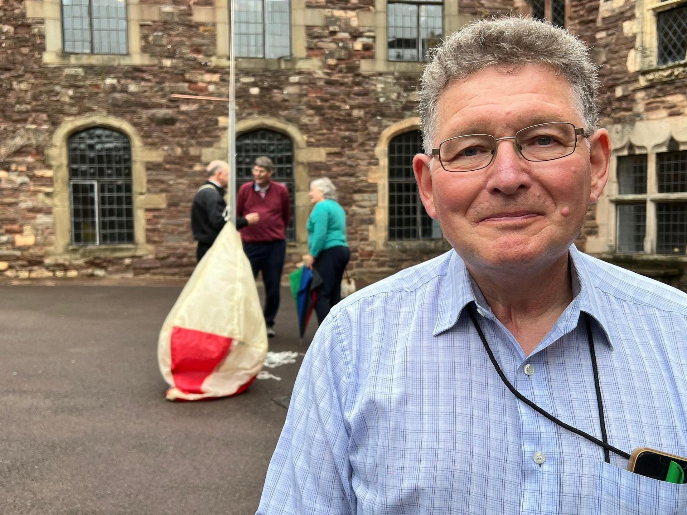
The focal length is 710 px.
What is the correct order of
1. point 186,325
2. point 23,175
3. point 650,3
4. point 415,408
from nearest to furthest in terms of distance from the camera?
point 415,408, point 186,325, point 650,3, point 23,175

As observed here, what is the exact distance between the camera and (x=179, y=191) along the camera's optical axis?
13296 mm

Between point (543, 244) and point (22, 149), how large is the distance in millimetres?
13305

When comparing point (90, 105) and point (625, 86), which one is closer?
point (625, 86)

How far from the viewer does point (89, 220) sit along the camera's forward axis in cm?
1333

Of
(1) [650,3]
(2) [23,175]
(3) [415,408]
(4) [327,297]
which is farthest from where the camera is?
(2) [23,175]

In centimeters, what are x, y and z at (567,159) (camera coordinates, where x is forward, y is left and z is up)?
(138, -44, 19)

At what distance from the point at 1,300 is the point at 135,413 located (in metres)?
6.65

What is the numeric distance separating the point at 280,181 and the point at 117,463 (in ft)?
32.9

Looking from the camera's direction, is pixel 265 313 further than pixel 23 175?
No

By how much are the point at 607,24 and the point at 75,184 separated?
9.72m

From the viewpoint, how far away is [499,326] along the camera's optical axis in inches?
56.4

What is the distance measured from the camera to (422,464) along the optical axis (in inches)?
52.3

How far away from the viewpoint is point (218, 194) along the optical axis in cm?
727

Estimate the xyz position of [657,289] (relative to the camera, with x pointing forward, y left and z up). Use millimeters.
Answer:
(1517, -678, -70)

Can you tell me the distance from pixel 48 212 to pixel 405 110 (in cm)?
694

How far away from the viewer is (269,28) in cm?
1346

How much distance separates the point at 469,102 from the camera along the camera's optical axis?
4.55 ft

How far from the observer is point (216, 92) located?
13.3 metres

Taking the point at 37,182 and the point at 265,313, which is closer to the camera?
the point at 265,313

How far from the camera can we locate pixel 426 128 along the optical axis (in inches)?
60.9

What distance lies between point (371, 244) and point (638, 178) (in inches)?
196

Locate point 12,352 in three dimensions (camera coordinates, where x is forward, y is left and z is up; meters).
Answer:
(7.01, 3.25, -0.94)
